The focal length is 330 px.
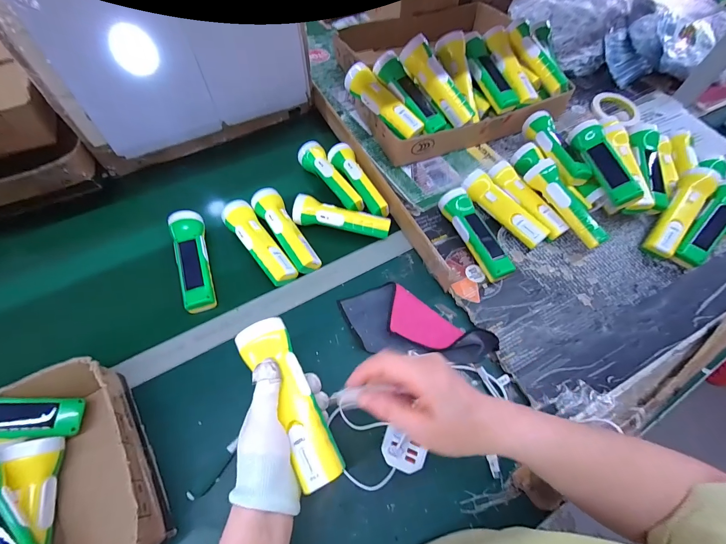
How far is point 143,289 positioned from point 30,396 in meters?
0.314

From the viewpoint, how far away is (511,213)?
56.0 centimetres

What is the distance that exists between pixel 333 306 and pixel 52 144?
1.951ft

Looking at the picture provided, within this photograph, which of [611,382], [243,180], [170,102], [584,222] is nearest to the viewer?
[611,382]

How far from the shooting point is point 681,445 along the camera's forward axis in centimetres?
139.4

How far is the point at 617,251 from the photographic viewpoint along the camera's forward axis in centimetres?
57.3

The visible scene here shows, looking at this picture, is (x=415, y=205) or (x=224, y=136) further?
(x=224, y=136)

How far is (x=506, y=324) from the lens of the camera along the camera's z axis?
497mm

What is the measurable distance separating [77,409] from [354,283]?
0.386m

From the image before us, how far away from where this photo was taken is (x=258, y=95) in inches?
26.85

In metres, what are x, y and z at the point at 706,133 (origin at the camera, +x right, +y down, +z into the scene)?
(0.741, -0.298, 0.709)

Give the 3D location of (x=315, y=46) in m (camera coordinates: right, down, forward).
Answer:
(-0.128, -0.603, 0.878)

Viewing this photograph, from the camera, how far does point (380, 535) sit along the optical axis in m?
0.377

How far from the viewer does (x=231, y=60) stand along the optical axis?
0.611 m

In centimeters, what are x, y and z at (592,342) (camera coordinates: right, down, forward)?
(33.7, 10.3, 48.4)

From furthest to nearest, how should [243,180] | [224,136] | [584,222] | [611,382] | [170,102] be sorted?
[243,180], [224,136], [170,102], [584,222], [611,382]

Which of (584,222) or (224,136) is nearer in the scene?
(584,222)

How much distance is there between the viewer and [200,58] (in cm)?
58.3

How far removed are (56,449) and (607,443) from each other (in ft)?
1.913

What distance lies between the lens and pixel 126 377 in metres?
0.437

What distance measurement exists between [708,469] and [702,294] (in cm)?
37.7

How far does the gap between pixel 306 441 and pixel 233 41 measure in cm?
66.7

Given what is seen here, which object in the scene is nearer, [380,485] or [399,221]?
[380,485]
